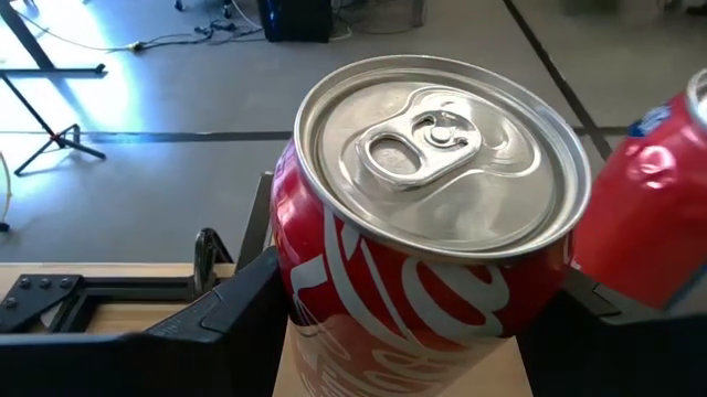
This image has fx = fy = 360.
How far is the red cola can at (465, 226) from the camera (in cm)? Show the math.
Real size ≈ 6.2 cm
Endpoints: (273, 226), (573, 226)
Apparent size = 573 - 273 = 300 px
Depth = focal length · real size / apparent size = 360 · 6.2 / 300 = 7.4 cm
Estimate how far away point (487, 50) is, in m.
2.434
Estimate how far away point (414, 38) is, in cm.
258.5
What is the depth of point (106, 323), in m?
0.336
